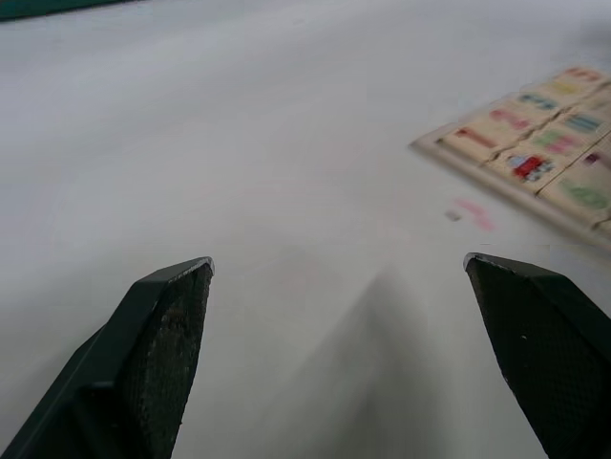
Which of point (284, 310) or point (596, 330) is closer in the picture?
point (596, 330)

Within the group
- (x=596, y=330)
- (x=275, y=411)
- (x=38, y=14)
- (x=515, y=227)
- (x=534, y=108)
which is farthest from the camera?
(x=38, y=14)

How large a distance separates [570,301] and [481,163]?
5.36 inches

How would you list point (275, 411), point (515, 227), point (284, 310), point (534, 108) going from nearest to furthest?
point (275, 411)
point (284, 310)
point (515, 227)
point (534, 108)

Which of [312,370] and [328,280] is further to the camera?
[328,280]

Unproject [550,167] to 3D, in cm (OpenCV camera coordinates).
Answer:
(12.3, -3.1, 18.7)

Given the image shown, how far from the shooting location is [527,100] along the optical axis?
0.808 ft

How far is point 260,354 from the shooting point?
0.112 metres

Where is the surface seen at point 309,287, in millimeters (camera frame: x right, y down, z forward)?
(1, 20, 132)

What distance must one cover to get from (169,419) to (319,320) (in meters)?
0.061

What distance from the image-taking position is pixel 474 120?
22.1cm

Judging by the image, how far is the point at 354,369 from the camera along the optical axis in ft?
0.366

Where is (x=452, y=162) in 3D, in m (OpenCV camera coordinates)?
(0.076, -0.035, 0.193)

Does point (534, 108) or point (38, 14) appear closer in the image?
point (534, 108)

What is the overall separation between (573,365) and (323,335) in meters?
0.069

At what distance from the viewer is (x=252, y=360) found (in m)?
0.111

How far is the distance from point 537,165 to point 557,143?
0.031 metres

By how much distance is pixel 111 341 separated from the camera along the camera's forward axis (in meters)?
0.059

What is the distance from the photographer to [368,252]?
0.145m

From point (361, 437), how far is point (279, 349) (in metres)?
0.033

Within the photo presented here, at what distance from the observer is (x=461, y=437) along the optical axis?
9.9cm

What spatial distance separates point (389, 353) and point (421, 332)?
0.014 meters

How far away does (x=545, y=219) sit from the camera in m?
0.165
